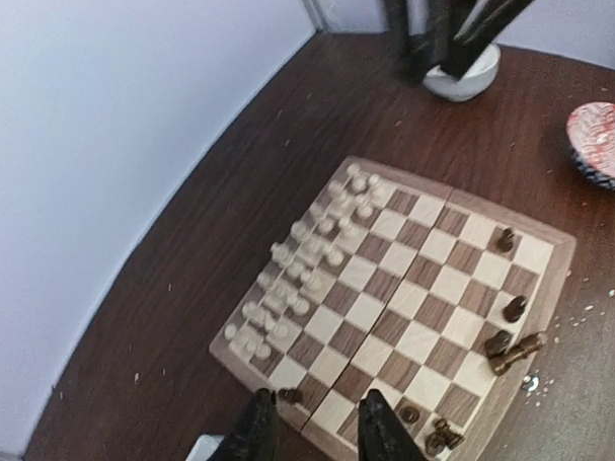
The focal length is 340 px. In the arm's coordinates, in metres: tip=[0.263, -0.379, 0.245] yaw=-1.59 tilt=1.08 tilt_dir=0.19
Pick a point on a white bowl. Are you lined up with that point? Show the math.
White bowl: pixel (483, 70)
Spot straight below the gripper: (408, 423)
Error right in the image ≈ 0.174 m
Error up in the image ≈ 0.381 m
Image right, in the arm's axes = (cos(yaw), sin(yaw)) = (cos(-1.59), sin(-1.59)) = (-0.019, -1.000)
Image up, in the arm's axes = (-sin(yaw), cos(yaw)) = (1.000, -0.019)
Move = error right × image right + error up × image up = 0.174 × (-0.019, -1.000) + 0.381 × (1.000, -0.019) = (0.378, -0.181) m
New position = tip + move = (0.263, -0.379) + (0.378, -0.181) = (0.641, -0.560) m
Distance to move = √(0.378² + (-0.181)²) = 0.419 m
Lined up (within 0.02 m)? 0.419 ≥ 0.02, so no
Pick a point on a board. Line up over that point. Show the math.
Board: pixel (400, 318)
Spot straight below the gripper: (408, 423)
Error right in the image ≈ 0.004 m
Error up in the image ≈ 0.093 m
Image right, in the arm's axes = (cos(yaw), sin(yaw)) = (cos(-1.59), sin(-1.59)) = (-0.019, -1.000)
Image up, in the arm's axes = (-sin(yaw), cos(yaw)) = (1.000, -0.019)
Move = error right × image right + error up × image up = 0.004 × (-0.019, -1.000) + 0.093 × (1.000, -0.019) = (0.093, -0.006) m
New position = tip + move = (0.263, -0.379) + (0.093, -0.006) = (0.356, -0.385) m
Distance to move = √(0.093² + (-0.006)²) = 0.093 m
Already lined up (within 0.02 m)? 0.093 ≥ 0.02, so no
